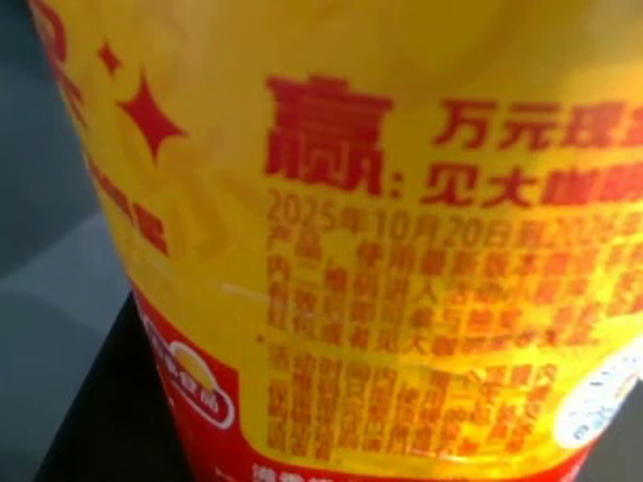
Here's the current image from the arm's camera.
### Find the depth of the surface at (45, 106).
approximately 31.1 cm

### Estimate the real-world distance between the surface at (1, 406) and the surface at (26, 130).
approximately 13.1 cm

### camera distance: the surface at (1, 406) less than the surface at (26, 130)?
yes

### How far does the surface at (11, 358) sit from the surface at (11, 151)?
approximately 10.0 cm

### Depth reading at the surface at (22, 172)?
approximately 28.5 cm

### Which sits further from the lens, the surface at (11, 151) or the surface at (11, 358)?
the surface at (11, 151)

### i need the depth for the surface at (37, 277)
approximately 25.7 cm

